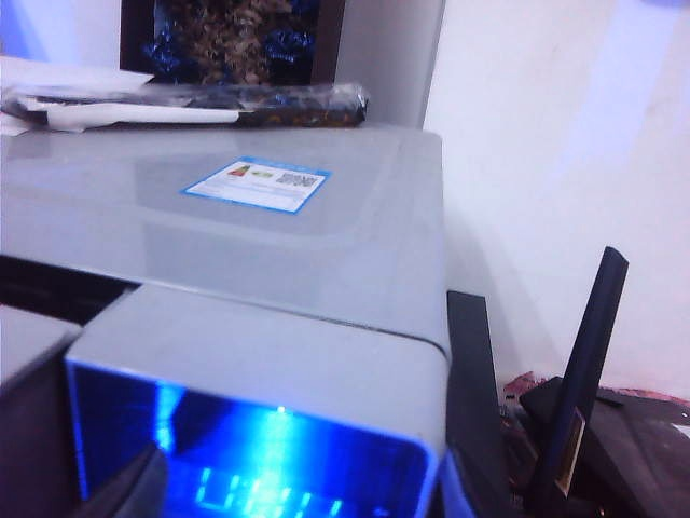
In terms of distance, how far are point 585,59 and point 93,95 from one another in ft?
1.308

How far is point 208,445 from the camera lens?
0.103m

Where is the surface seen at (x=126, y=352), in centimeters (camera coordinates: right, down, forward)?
(-4.7, 2.0, 10.3)

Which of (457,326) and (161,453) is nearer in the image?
(161,453)

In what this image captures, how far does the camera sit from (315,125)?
32.5 cm

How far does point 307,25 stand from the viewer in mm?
524

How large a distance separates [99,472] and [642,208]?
52.1cm

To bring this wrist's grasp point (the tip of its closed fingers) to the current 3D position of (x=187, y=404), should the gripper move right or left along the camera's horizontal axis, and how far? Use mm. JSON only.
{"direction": "left", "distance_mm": 24}

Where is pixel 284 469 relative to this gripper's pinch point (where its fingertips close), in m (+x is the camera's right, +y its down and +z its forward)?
(-0.005, 0.007, 0.007)

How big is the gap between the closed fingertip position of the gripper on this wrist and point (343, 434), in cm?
0.8

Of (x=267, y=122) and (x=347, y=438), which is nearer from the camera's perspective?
(x=347, y=438)

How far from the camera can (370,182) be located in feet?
0.760

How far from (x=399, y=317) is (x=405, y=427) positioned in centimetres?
3.6

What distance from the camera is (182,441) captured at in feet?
0.341

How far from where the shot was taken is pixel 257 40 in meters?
0.527

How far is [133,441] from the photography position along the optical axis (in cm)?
10.6

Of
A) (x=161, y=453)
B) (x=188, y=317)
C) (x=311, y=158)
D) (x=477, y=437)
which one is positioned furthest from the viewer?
(x=477, y=437)

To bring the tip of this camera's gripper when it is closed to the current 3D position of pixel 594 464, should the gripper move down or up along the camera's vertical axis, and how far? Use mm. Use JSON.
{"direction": "down", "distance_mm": 101}

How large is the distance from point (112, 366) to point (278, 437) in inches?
1.45

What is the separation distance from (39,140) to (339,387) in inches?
7.71

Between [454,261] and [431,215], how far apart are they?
1.129 feet

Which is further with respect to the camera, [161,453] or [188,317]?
[188,317]

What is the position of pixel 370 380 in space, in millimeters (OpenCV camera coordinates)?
(4, 26, 105)

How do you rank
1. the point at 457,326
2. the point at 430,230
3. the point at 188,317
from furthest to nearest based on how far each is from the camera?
the point at 457,326 → the point at 430,230 → the point at 188,317

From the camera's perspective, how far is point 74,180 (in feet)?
0.599

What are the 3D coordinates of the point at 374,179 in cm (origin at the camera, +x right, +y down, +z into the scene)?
(1.1, -3.8, 23.8)

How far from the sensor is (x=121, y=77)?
1.262ft
